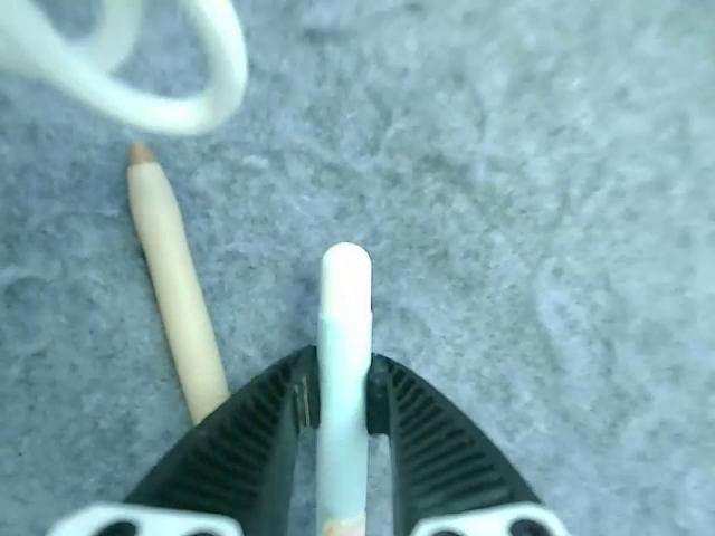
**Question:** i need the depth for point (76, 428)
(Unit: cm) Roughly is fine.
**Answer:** ~14 cm

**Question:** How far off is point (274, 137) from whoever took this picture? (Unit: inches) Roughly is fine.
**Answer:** ~5 in

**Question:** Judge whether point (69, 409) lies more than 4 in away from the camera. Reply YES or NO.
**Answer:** YES

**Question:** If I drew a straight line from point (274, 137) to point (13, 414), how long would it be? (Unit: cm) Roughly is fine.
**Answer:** ~10 cm

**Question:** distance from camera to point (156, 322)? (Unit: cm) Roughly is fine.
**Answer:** ~13 cm

